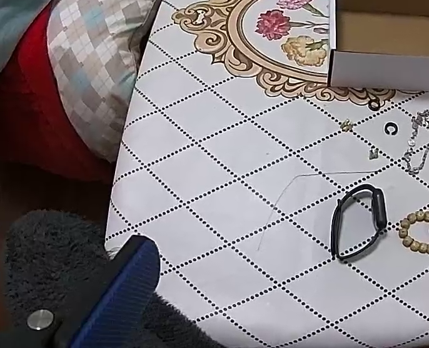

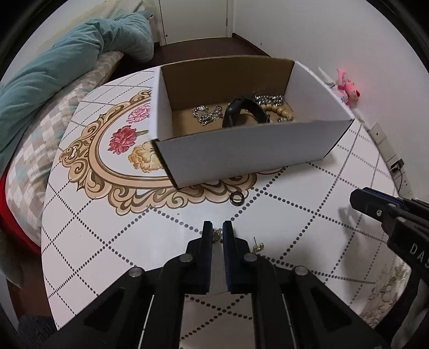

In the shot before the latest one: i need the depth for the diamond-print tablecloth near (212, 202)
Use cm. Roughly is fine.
39
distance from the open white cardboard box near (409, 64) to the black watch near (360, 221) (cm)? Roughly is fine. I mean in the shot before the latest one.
17
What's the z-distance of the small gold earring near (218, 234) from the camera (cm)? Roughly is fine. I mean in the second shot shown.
14
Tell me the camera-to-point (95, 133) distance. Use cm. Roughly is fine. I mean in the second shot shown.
19
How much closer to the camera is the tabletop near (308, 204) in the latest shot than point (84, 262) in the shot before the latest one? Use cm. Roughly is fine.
20
